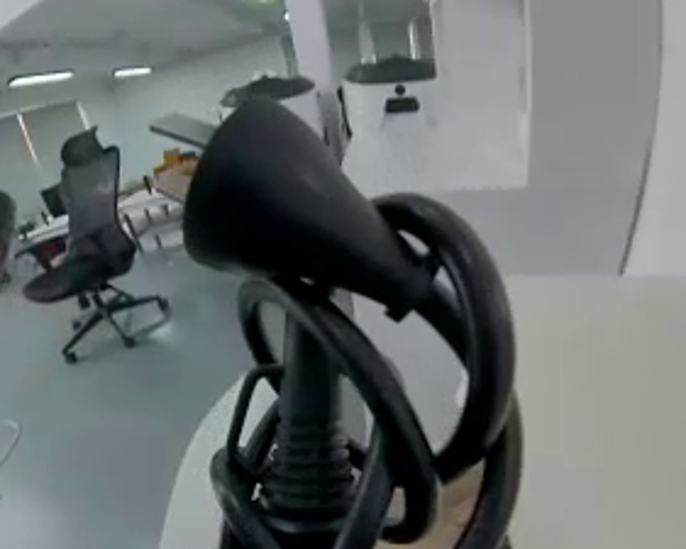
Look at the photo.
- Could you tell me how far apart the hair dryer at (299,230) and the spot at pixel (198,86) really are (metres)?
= 5.86
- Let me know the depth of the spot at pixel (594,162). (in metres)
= 0.65
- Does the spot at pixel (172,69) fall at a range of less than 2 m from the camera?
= No.
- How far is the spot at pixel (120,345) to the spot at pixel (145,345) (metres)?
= 0.16
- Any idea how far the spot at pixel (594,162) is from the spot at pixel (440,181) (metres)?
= 0.29
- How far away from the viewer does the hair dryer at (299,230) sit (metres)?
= 0.08
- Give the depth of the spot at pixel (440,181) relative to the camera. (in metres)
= 0.73
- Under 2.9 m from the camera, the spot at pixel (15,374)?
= Yes.
